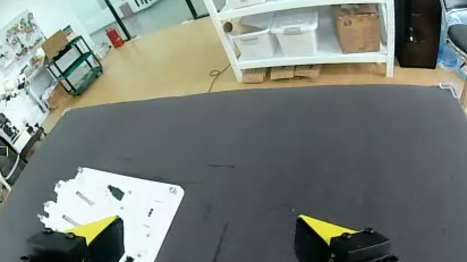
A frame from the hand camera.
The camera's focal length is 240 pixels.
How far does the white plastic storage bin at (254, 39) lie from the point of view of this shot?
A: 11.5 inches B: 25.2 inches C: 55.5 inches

C

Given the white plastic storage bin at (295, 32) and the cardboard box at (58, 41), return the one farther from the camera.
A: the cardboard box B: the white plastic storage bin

A

